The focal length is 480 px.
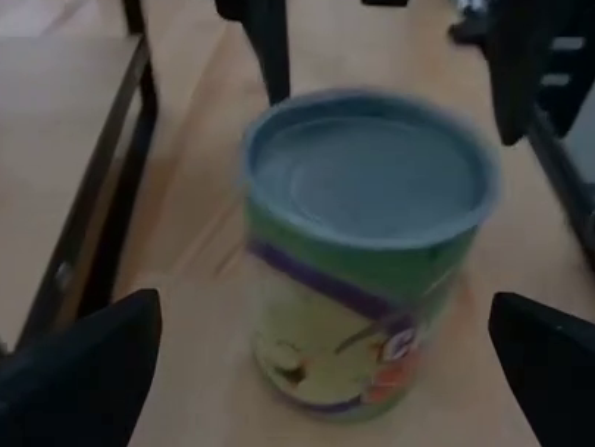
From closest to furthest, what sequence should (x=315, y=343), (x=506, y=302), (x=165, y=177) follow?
(x=506, y=302)
(x=315, y=343)
(x=165, y=177)

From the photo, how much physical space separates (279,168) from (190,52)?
26.3 cm

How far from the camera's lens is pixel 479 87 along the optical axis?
0.328m

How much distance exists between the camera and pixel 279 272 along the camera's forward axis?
118mm

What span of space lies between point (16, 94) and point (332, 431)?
0.194 metres

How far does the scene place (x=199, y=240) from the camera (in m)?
0.214

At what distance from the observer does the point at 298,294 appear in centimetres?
11.8

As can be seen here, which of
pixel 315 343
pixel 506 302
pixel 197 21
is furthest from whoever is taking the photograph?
pixel 197 21

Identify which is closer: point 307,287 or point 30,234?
point 307,287

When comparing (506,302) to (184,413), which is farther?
(184,413)

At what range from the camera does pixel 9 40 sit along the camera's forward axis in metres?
0.248

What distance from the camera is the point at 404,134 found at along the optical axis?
0.450 ft

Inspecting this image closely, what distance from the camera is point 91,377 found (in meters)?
0.074

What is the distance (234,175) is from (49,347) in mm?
181

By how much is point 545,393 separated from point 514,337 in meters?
0.013

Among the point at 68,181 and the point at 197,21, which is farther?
the point at 197,21

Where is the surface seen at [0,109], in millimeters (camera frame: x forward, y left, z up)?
(203, 128, 49)

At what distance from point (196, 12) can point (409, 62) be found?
0.186m

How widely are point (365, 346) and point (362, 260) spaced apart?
31 millimetres

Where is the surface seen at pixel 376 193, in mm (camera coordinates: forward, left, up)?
(120, -20, 7)

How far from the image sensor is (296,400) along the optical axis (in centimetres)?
15.4

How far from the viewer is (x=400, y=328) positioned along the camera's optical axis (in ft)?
0.404

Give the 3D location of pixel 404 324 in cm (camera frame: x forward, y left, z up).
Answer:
(12.2, -2.8, -2.6)
